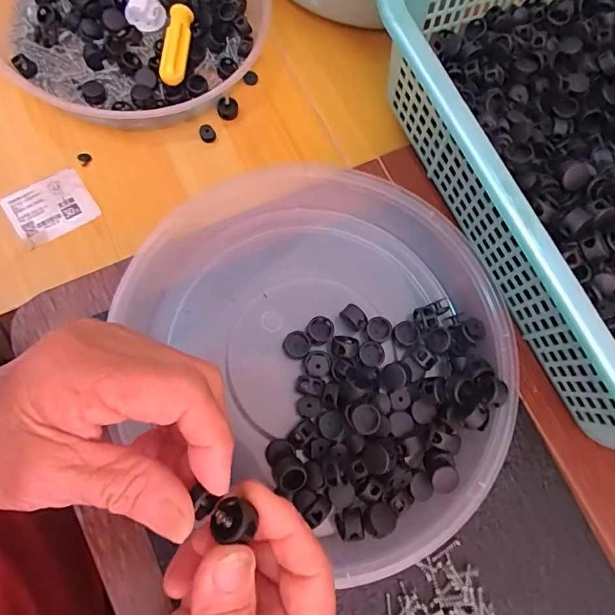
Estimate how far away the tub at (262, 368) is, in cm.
28.9
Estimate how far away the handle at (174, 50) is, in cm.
38.0
